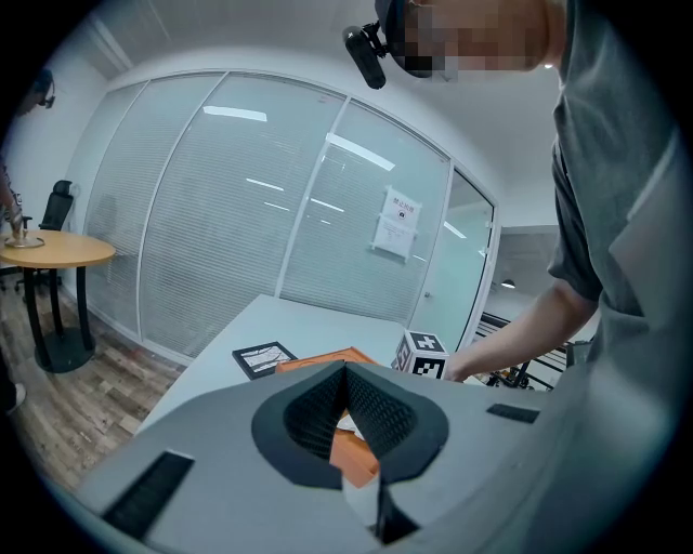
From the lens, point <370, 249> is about 114 cm away.
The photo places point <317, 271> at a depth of 106 cm.
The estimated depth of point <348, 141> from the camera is 98 cm.
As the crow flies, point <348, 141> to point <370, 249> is 82 cm.
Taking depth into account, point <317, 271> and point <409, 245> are 73 cm apart.
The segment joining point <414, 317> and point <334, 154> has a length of 141 cm.
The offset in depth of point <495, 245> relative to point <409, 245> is 34 cm.
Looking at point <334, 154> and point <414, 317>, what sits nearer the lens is point <334, 154>.
